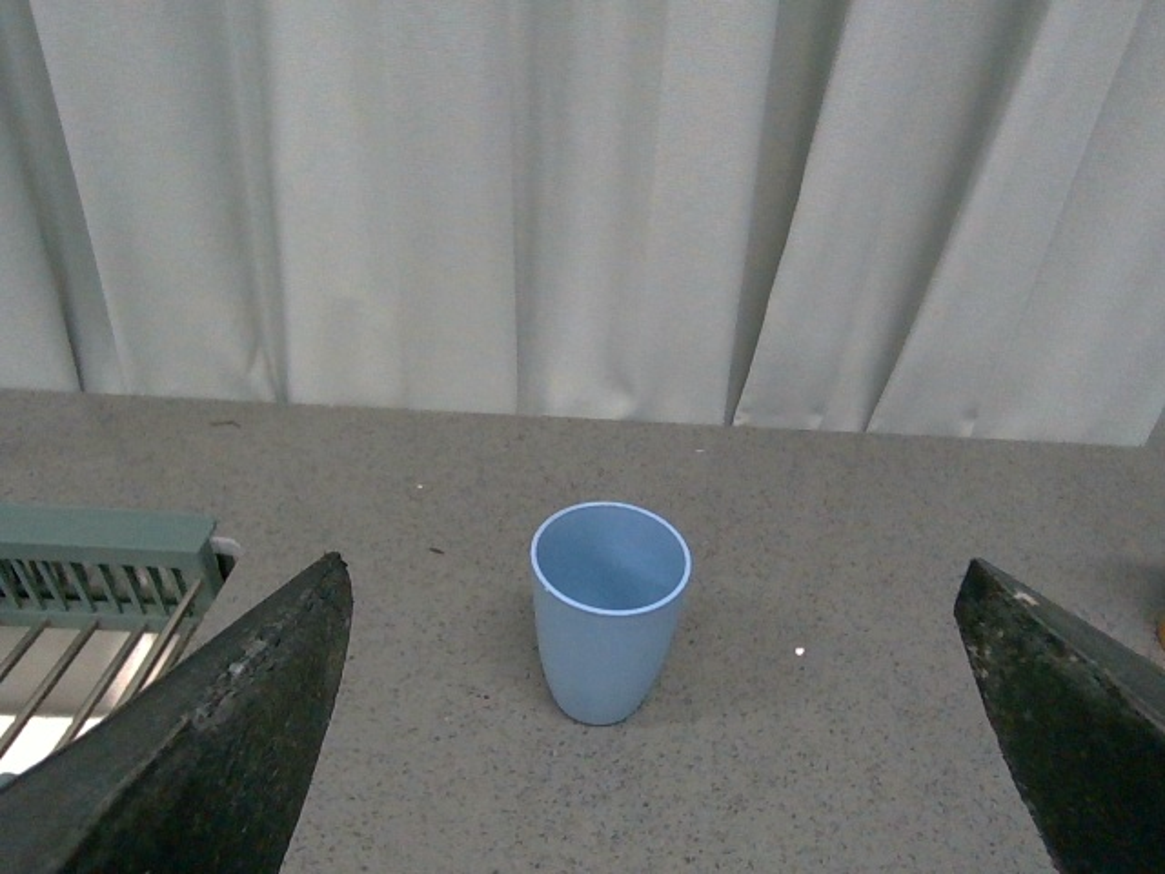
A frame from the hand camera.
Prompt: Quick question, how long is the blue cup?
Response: About 12 centimetres

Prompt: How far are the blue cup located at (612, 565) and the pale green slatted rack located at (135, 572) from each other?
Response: About 34 centimetres

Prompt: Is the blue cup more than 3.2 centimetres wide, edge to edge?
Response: Yes

